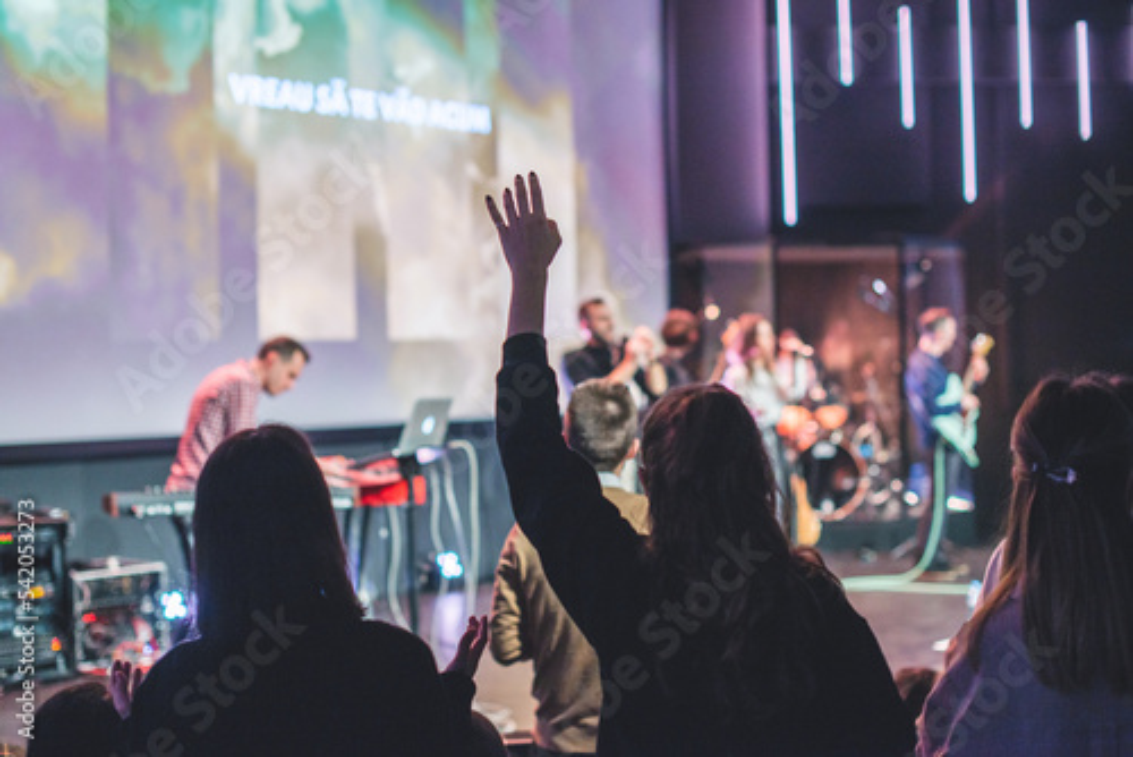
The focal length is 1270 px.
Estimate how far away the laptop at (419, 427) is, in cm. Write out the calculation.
Edges: (394, 454), (451, 400)
Actual span ~ 34.6 cm
Span in the image = sqrt((451 - 394)**2 + (454 - 400)**2) = 79 px
Distance = focal length * actual span / span in the image = 1270 * 34.6 / 79 = 556.2 cm
